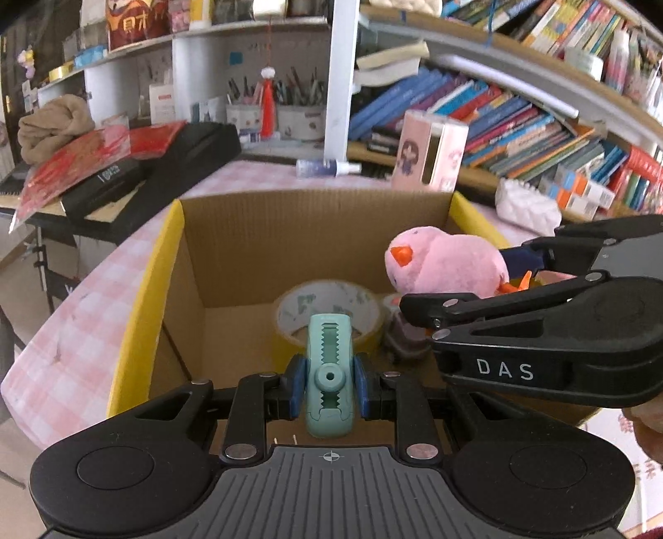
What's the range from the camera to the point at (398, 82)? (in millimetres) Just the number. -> 503
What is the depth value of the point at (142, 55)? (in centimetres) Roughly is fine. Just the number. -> 68
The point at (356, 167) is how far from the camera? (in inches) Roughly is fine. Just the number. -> 21
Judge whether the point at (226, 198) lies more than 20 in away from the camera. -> nope
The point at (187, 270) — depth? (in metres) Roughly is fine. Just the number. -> 0.23
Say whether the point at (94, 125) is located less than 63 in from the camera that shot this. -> yep
